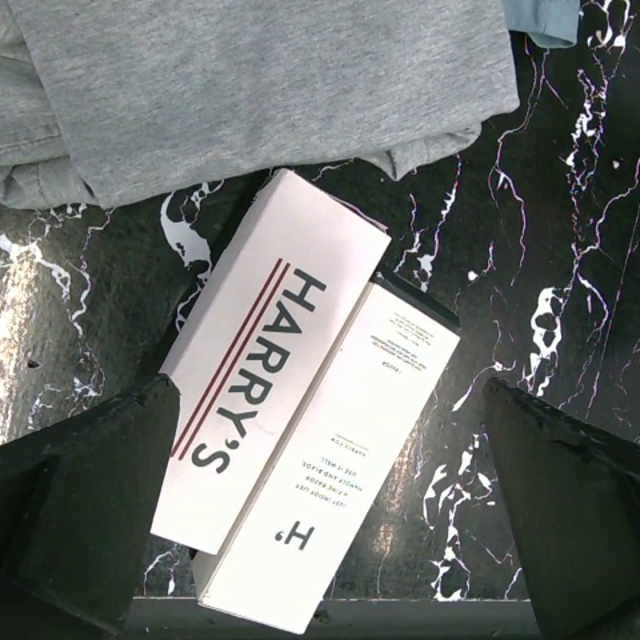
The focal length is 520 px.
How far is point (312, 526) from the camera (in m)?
0.242
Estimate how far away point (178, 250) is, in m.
0.241
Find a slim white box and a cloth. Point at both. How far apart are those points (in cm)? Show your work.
Slim white box: at (299, 263), depth ~ 22.5 cm
Cloth: at (112, 103), depth ~ 20.1 cm
Gap in the image plane ~ 9.3 cm
Depth gap = 22.5 - 20.1 = 2.4 cm
Total distance = sqrt(gap in the image plane**2 + depth gap**2) = sqrt(9.3**2 + 2.4**2) = 9.6 cm
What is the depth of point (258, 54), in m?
0.213
